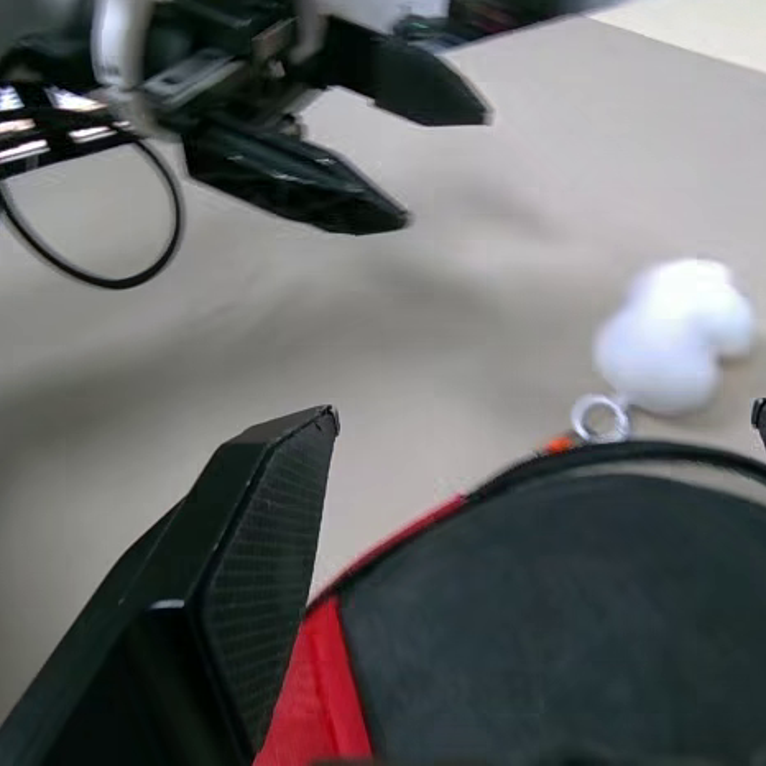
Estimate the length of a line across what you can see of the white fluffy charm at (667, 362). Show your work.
Real size ~ 5.3 cm
Edge pixels: (611, 317), (711, 397)
Apparent size = sqrt((711 - 611)**2 + (397 - 317)**2) = 128 px
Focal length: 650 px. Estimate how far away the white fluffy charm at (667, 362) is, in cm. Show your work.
Distance from the camera = focal length * real size / apparent size = 650 * 5.3 / 128 = 26.9 cm
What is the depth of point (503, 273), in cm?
34.8
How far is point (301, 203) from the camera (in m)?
0.209
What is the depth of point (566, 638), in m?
0.194
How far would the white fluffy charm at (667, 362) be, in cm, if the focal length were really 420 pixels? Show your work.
Distance from the camera = focal length * real size / apparent size = 420 * 5.3 / 128 = 17.4 cm
